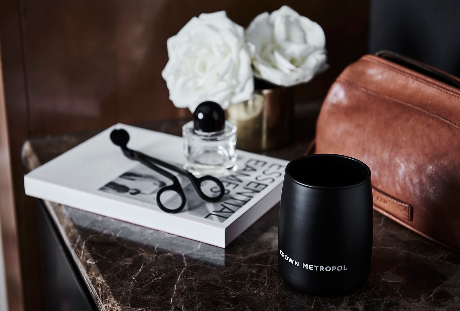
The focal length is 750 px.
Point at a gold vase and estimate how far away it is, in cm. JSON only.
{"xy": [264, 119], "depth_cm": 88.9}
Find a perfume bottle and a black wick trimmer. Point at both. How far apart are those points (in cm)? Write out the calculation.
Perfume bottle: pixel (210, 142), depth ≈ 79.5 cm
Black wick trimmer: pixel (176, 185), depth ≈ 74.0 cm
Offset across the image ≈ 5.5 cm
Depth offset = 79.5 − 74.0 = 5.5 cm
Straight-line distance = √(offset across the image² + depth offset²) = √(5.5² + 5.5²) = 7.8 cm
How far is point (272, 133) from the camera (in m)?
0.900
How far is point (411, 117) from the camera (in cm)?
71.3
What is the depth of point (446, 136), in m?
0.682
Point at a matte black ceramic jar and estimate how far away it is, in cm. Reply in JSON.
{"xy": [326, 225], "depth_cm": 60.6}
